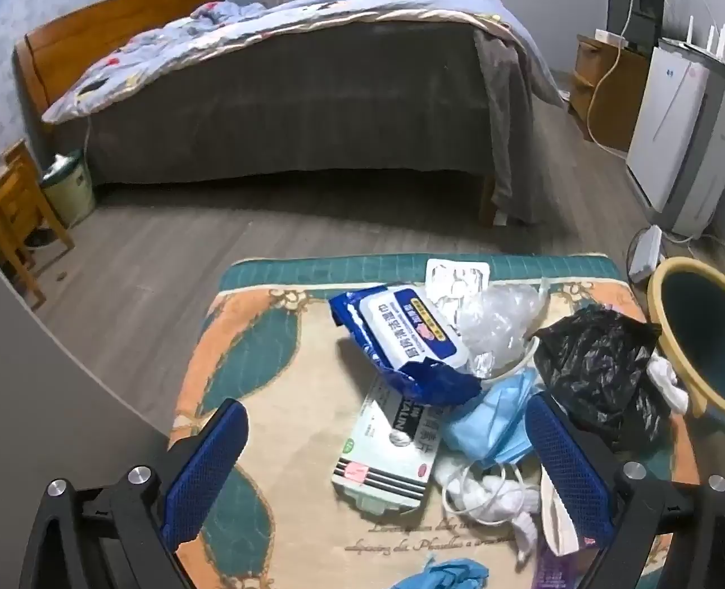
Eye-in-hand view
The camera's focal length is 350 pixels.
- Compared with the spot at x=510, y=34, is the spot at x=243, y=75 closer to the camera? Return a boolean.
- False
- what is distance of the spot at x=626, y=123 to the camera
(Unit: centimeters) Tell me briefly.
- It's roughly 107.3 centimetres from the lens.
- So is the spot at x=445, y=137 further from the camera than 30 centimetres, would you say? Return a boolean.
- True
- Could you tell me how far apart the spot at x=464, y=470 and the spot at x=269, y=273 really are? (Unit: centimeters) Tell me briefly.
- Straight line: 29.9 centimetres.
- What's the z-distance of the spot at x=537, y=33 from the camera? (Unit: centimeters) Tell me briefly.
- About 204.0 centimetres from the camera.
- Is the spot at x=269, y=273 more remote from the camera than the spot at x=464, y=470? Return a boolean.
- True
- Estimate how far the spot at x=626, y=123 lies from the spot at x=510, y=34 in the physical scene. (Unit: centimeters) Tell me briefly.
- Roughly 107.2 centimetres.
